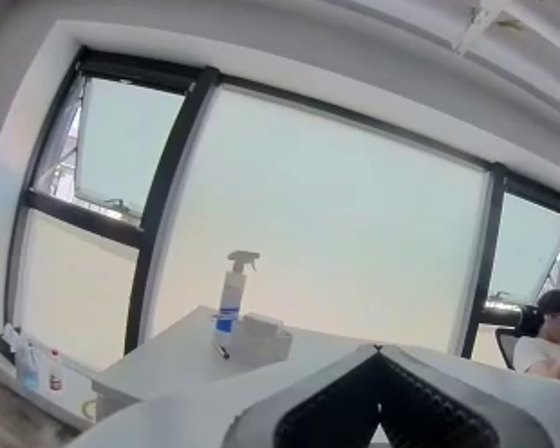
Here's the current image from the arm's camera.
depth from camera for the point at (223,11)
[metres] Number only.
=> 1.073
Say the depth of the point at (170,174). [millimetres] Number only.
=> 1312
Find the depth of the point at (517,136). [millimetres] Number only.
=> 916
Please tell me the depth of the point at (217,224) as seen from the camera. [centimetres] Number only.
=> 137.6
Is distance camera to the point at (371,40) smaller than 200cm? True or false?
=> True
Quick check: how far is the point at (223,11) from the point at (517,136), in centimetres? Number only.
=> 149.3
